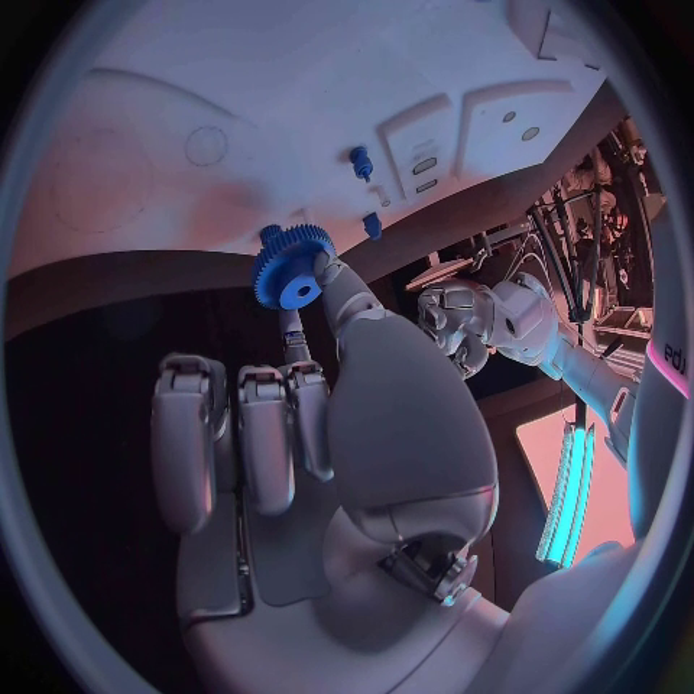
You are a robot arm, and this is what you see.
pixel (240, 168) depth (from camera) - 0.09 m
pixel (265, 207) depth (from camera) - 0.14 m
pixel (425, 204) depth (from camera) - 0.23 m
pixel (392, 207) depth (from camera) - 0.21 m
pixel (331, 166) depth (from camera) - 0.12 m
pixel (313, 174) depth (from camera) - 0.13 m
